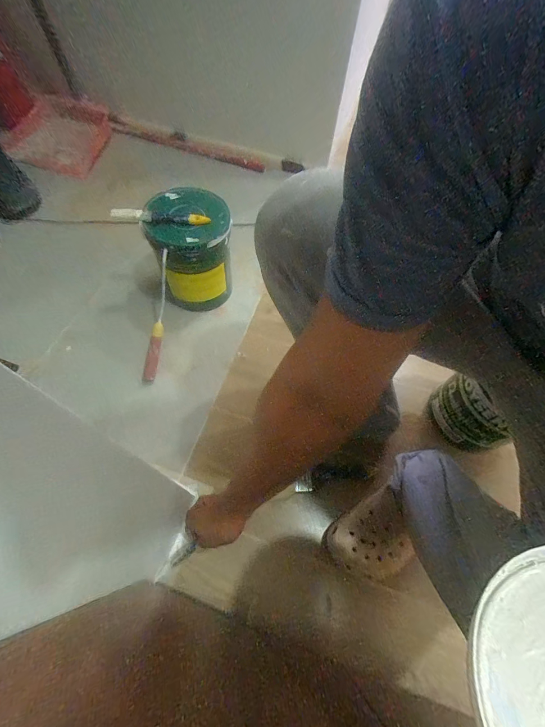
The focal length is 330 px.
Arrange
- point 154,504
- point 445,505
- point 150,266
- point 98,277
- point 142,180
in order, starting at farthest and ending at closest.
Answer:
point 142,180
point 150,266
point 98,277
point 154,504
point 445,505

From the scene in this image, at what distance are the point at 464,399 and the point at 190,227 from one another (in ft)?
2.02

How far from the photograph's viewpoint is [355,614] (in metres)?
0.55

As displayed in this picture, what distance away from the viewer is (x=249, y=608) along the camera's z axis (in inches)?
21.33

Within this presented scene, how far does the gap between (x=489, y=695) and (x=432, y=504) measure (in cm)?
36.1

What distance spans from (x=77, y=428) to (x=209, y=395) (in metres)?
0.26

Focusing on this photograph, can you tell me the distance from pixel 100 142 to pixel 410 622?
1.33 m

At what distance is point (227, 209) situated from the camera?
66.3 cm

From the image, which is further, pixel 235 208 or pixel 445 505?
pixel 235 208

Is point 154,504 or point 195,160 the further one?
point 195,160

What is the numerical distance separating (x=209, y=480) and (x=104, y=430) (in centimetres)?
24.3

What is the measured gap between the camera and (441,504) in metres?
0.50

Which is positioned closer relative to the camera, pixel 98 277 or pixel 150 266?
pixel 98 277

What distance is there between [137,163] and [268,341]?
764 millimetres

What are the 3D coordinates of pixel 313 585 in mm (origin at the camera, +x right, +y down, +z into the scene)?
(72, 388, 569)

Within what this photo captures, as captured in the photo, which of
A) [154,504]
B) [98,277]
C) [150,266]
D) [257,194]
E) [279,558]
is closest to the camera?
[279,558]

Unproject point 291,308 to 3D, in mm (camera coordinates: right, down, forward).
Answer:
(25, -73, 435)

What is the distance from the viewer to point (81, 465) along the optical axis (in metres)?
0.63

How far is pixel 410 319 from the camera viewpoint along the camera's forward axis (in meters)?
0.30

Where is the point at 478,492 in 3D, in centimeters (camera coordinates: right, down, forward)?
(31.5, 19.6, 49.5)

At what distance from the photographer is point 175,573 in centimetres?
54.1

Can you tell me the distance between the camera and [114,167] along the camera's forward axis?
3.311 feet

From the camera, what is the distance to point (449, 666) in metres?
0.51
